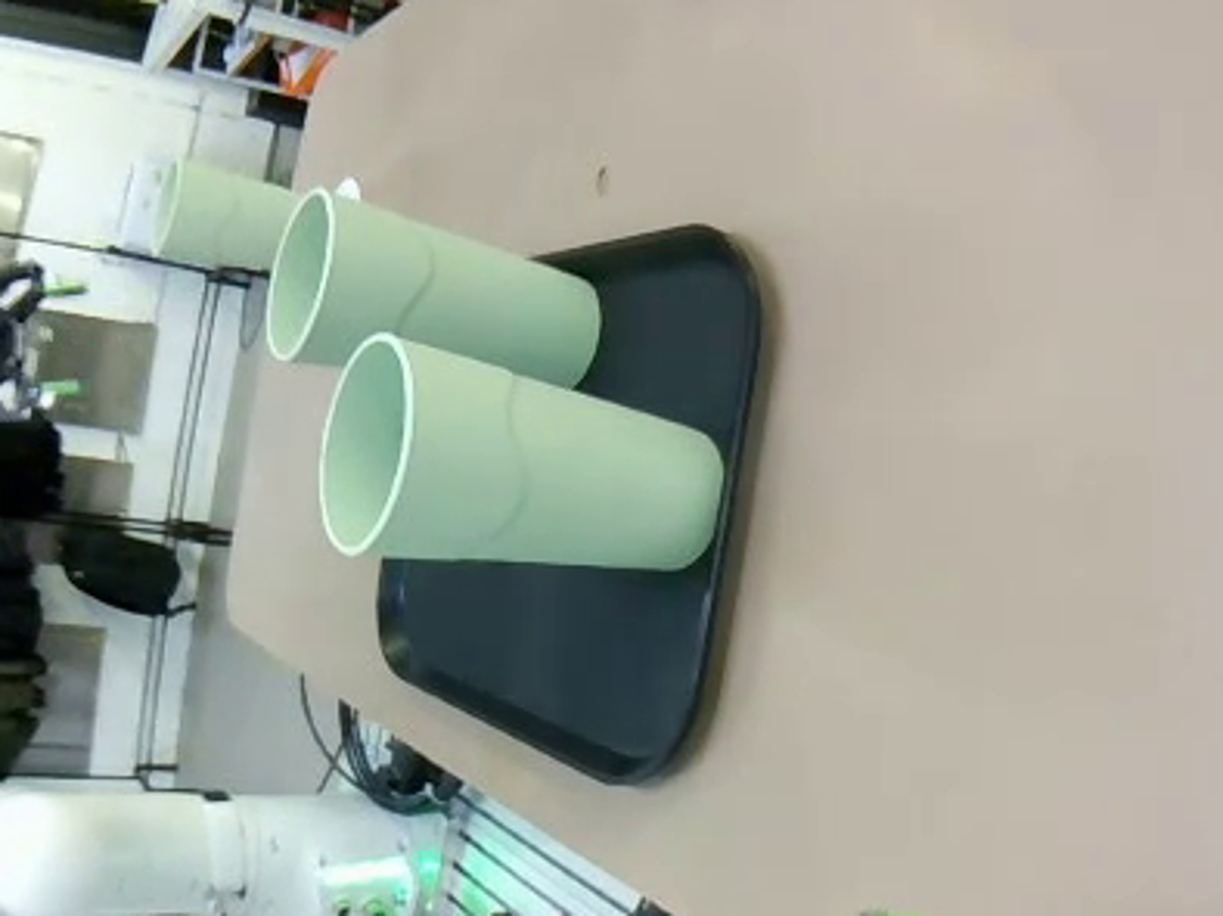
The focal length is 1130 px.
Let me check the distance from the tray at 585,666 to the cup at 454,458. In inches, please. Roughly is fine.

7 inches

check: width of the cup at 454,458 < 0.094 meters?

yes

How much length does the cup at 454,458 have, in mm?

171 millimeters

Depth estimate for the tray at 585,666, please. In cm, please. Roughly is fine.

57 centimeters

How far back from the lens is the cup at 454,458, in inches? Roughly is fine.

16 inches

